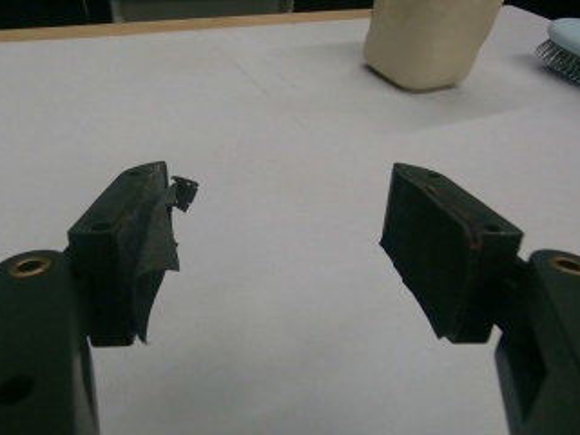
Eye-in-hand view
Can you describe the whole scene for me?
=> Two dark gripper fingers with worn, peeling pads reach in from the left and right over a white surface. Near the back on the right is the lower part of a beige container, and a brush with a pale blue back is partly visible at the right edge. The middle of the surface is empty.
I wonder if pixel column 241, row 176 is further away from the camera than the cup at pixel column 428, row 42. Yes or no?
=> no
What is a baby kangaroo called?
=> A joey
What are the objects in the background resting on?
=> On a white tabletop
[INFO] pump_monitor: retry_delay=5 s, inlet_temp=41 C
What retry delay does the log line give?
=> The retry delay is 5 s.
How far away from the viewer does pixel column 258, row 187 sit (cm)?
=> 22.8
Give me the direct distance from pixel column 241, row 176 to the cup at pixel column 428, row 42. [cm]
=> 20.2
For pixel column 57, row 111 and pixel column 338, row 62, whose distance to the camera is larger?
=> pixel column 338, row 62
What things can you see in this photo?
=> Black gripper fingers, a beige container, a bristled brush, a white table
